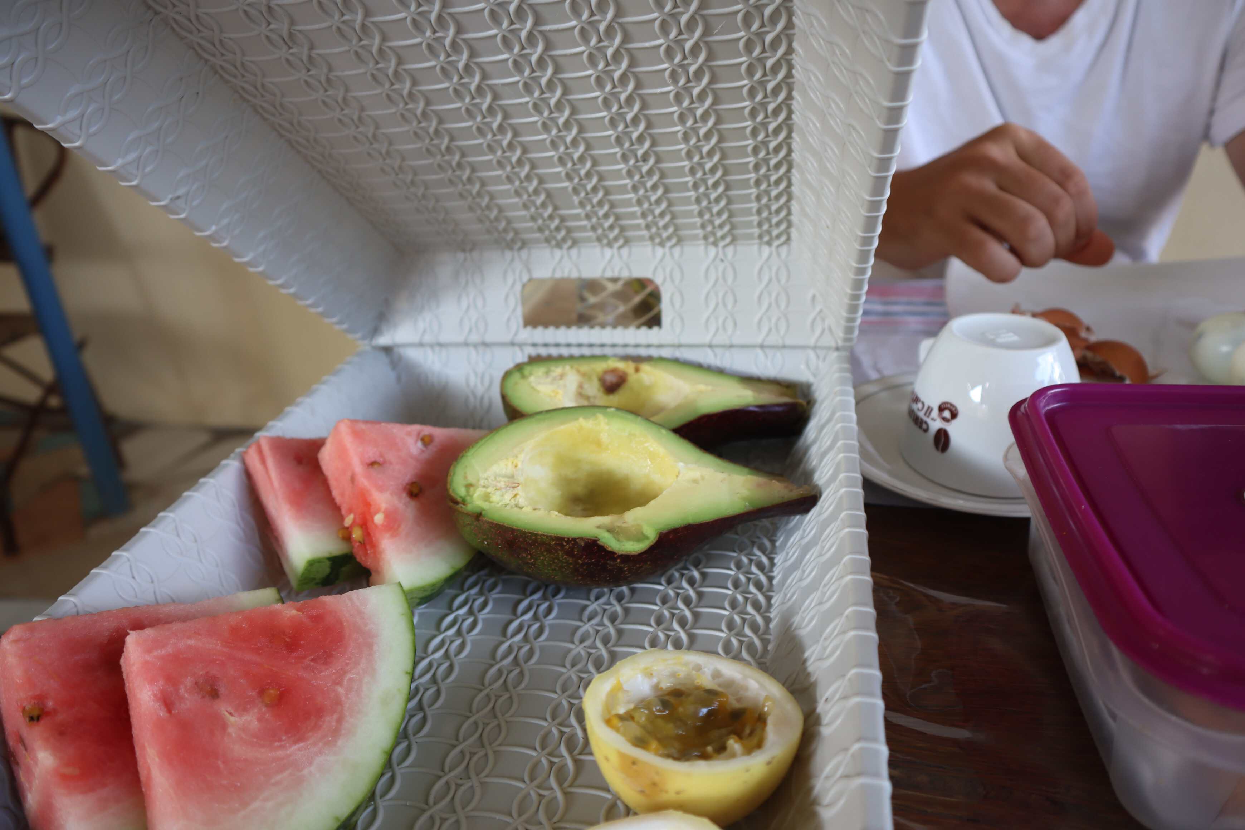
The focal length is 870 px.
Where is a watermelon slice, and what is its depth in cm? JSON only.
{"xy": [399, 501], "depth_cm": 36.9}
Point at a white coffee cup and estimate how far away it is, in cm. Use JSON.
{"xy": [979, 397], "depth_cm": 35.9}
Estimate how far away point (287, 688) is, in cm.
29.8
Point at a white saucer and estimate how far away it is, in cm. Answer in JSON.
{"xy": [894, 465], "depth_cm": 39.3}
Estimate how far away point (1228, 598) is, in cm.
23.5
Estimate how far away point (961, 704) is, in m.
0.29
